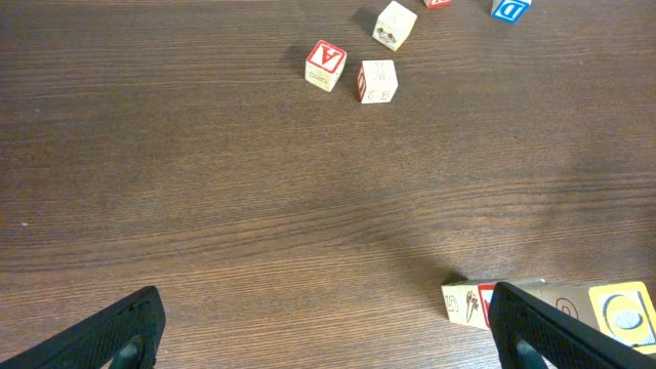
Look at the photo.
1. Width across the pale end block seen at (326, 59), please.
Roughly 34 millimeters
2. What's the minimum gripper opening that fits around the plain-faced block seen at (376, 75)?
Roughly 39 millimeters
